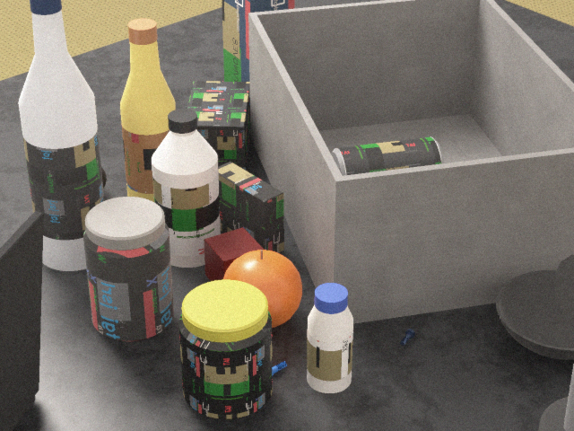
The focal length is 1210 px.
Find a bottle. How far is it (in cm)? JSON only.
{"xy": [143, 108], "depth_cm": 129.8}
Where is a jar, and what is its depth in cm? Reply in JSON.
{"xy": [226, 349], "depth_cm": 105.2}
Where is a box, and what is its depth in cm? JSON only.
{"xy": [251, 206], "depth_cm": 129.7}
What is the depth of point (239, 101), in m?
1.491
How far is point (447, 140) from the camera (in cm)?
153.1
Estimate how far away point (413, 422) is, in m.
1.099
